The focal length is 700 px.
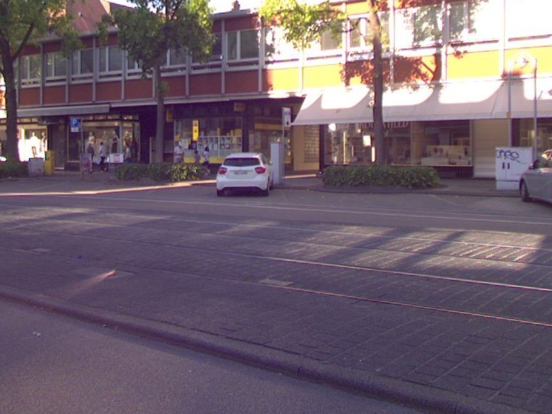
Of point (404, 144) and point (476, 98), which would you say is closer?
point (476, 98)

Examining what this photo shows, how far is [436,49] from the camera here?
3102 centimetres

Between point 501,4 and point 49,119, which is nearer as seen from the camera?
point 501,4

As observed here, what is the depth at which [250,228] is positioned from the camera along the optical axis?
12.4 metres

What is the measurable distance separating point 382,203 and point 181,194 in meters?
7.93

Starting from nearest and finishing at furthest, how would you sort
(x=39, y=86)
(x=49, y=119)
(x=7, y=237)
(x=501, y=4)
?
(x=7, y=237)
(x=501, y=4)
(x=49, y=119)
(x=39, y=86)

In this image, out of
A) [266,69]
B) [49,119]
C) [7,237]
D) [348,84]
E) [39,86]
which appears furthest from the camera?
[39,86]

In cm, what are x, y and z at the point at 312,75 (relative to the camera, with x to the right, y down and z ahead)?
(167, -588, 3211)

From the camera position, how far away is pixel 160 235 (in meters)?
10.9

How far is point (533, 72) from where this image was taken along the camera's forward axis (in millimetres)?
27075

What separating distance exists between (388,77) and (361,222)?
16595 millimetres

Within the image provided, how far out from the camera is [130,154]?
3733cm

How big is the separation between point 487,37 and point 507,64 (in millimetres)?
1376

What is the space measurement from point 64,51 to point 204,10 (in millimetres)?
9766

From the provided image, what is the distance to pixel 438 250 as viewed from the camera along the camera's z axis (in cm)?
978

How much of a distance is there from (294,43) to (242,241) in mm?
19804

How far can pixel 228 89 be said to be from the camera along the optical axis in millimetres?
34547

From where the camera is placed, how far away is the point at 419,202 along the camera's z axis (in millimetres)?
21879

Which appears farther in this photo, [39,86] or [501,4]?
[39,86]

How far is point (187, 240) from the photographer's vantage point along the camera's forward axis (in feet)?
33.7

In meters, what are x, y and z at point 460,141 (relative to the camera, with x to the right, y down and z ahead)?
(8.09, -2.85, 31.85)

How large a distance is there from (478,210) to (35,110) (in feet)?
102

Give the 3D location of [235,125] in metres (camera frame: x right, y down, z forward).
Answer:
(-2.55, -4.91, 43.45)
